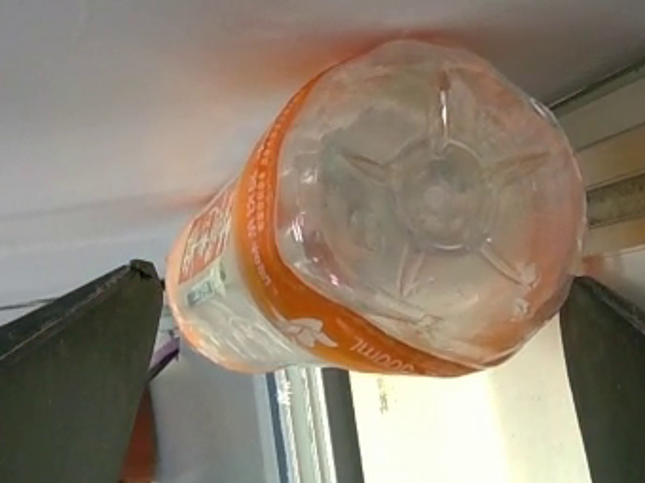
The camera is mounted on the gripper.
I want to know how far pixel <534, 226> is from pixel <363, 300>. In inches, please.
It's about 1.3 in.
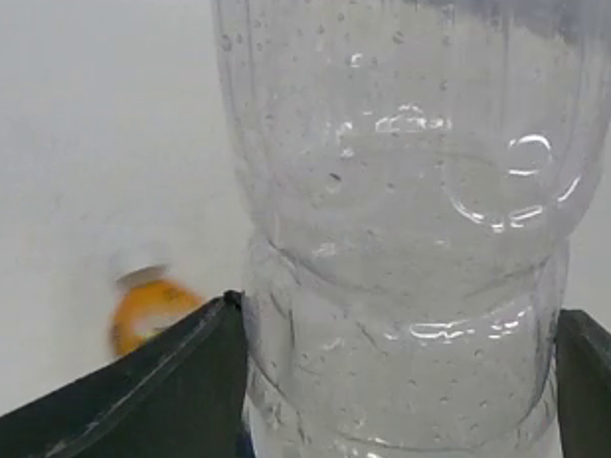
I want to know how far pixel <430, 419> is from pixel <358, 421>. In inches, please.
It's about 0.6 in.
